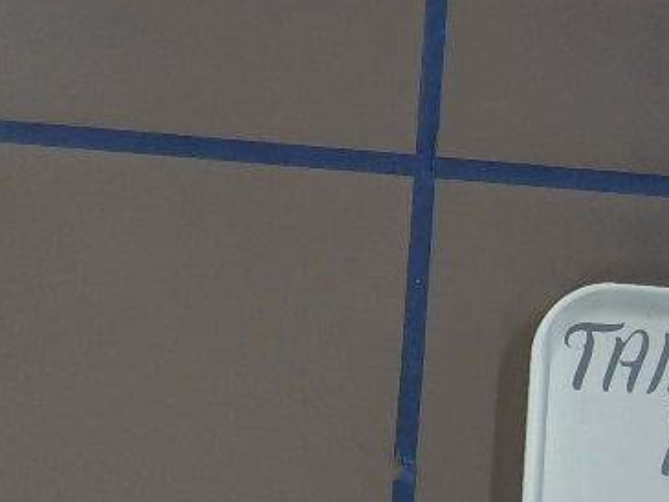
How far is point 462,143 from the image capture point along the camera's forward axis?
1.277 feet

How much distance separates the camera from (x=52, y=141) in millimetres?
385

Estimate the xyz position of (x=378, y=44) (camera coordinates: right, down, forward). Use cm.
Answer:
(2.0, -9.3, 39.3)

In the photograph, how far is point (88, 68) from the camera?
15.30 inches

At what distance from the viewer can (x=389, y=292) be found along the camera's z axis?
0.38m

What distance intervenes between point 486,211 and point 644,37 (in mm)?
111

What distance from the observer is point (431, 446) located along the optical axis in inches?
14.70

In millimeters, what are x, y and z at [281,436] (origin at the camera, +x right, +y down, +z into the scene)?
(-23, 82, 372)

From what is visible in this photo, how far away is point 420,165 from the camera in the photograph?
38.8 centimetres

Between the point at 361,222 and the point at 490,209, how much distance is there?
0.192 feet

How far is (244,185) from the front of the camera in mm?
385

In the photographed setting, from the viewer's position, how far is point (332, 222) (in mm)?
384

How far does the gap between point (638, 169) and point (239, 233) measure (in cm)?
18.4

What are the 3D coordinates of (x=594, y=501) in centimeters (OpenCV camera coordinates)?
(11.6, 11.2, 37.0)

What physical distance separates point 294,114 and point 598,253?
0.15 m

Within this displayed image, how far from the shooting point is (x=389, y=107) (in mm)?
390

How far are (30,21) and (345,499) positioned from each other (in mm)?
253

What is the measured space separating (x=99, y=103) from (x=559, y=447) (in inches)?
10.06
